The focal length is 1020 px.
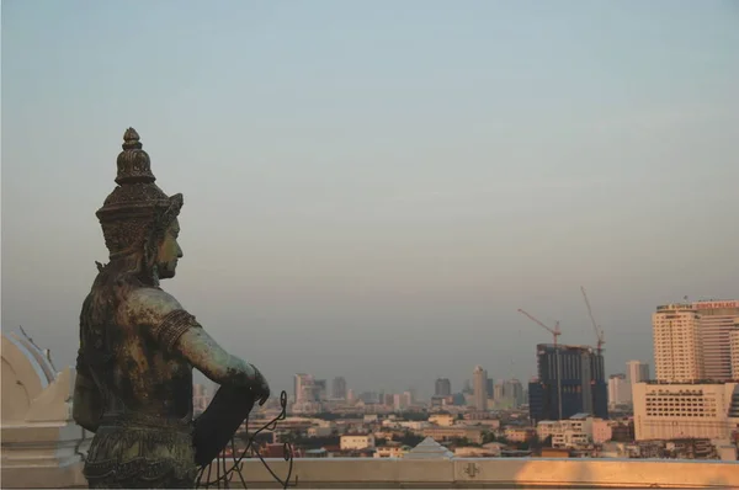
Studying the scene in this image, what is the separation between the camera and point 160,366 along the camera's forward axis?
176 inches

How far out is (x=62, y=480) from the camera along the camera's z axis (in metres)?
9.22

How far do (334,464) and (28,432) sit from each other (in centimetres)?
290

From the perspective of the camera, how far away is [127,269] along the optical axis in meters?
4.65

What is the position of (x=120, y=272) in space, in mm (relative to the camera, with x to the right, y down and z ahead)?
(-1132, 126, 4637)

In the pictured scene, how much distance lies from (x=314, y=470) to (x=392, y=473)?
0.68 metres

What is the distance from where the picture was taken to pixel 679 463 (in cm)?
827

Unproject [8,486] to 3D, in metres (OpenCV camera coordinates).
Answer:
(-3.23, 2.17, 9.14)

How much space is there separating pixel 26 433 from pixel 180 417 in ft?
18.1

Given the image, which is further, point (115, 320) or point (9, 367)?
point (9, 367)

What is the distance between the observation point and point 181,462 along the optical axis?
452 centimetres

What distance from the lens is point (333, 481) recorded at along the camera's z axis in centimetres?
884

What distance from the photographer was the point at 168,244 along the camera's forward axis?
4.73 metres

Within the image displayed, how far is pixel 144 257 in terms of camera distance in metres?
4.66

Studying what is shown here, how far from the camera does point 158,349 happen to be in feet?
14.6

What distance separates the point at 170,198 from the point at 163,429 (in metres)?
1.05

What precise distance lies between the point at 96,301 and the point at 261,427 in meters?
1.02

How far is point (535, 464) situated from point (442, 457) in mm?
863

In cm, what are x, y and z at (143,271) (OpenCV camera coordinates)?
(-103, 12, 465)

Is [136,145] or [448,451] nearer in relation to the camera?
[136,145]

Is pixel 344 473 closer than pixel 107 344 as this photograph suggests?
No
